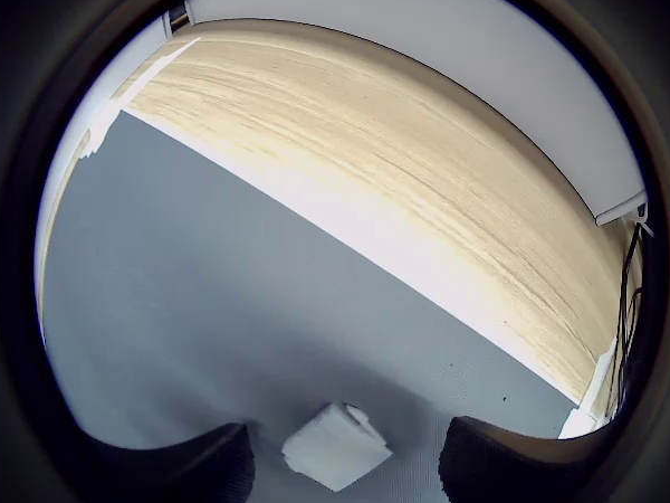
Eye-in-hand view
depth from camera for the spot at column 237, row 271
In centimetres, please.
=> 9.5
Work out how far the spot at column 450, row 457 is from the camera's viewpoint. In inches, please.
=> 2.6
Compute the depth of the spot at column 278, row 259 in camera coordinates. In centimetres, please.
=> 9.6
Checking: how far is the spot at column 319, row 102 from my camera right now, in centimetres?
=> 11.0
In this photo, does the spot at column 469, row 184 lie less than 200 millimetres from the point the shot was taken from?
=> yep
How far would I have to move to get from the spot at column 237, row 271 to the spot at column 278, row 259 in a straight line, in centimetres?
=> 1.4
